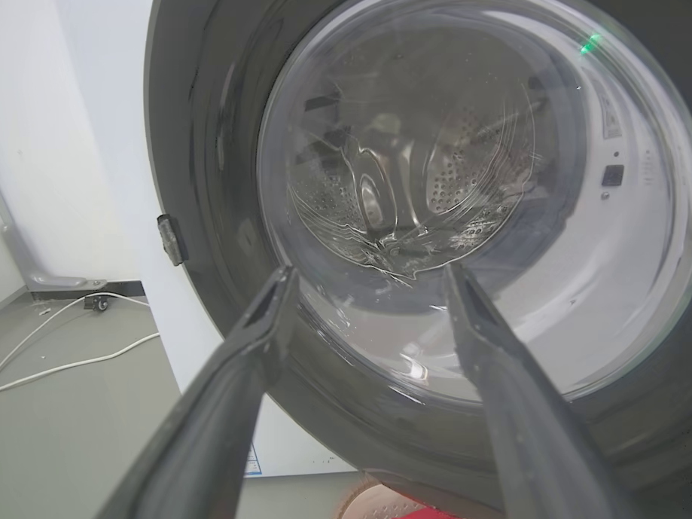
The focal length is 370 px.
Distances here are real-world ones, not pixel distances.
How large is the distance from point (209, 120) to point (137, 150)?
0.083 m

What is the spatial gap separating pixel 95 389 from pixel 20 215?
0.546 metres

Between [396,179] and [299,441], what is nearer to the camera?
[396,179]

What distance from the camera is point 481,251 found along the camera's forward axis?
0.431 meters

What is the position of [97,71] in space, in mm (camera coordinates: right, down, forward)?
(-209, -158, 318)

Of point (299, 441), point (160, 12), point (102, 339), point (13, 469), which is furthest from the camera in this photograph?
point (102, 339)

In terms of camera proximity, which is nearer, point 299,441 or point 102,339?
point 299,441

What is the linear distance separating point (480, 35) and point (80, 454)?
0.885 metres

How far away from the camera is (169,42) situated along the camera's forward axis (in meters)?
0.281

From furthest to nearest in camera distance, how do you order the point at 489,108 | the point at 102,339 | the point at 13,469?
the point at 102,339
the point at 13,469
the point at 489,108

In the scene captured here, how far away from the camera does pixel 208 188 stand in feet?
1.104

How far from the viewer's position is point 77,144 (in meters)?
0.917

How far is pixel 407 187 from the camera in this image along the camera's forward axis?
0.407 m

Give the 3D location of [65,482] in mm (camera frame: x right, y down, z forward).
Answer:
(-466, 371, 636)

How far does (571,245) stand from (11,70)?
3.836 feet

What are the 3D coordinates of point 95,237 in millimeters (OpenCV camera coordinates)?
(-676, -60, 1043)

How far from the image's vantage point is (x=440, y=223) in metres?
0.424

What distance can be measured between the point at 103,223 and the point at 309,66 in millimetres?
926

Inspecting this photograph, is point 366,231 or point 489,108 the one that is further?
point 366,231

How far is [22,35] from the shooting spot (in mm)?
802

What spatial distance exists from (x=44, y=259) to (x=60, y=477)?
2.200 ft

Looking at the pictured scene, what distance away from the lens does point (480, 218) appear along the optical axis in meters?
0.416

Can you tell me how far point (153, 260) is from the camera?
0.397 metres
